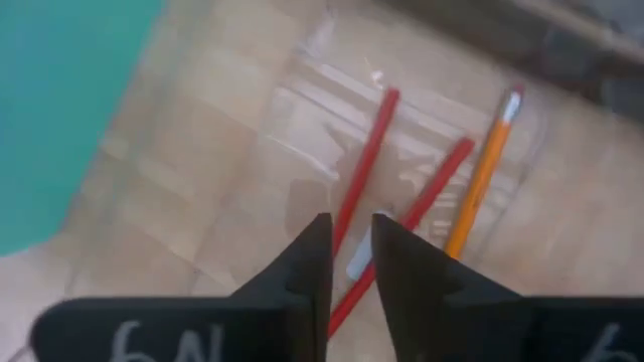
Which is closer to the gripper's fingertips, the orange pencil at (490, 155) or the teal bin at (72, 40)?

the orange pencil

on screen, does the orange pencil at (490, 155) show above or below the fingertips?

above

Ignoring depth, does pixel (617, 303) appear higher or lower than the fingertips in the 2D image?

lower

